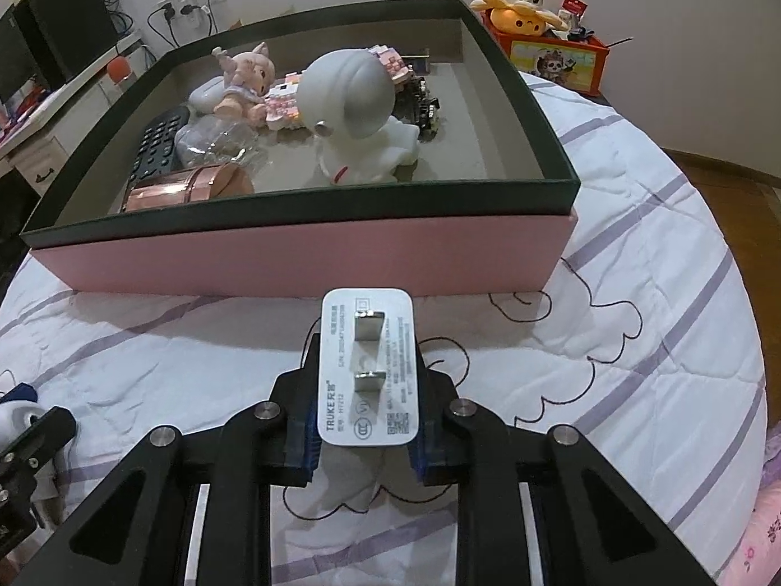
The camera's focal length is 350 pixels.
Input: Which of the black remote or the white rectangular charger block @ 366,376 would a right-to-left scan of the image pass over second? Answer in JSON.
Output: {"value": "the black remote"}
Input: Turned a quarter turn clockwise, would the black remote sit above the white rectangular charger block @ 366,376 in the picture? Answer in JSON.
Output: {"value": "yes"}
Input: Would a line sliding down from the top of the photo reach the black remote before the white rectangular charger block @ 366,376? Answer in JSON.
Output: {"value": "yes"}
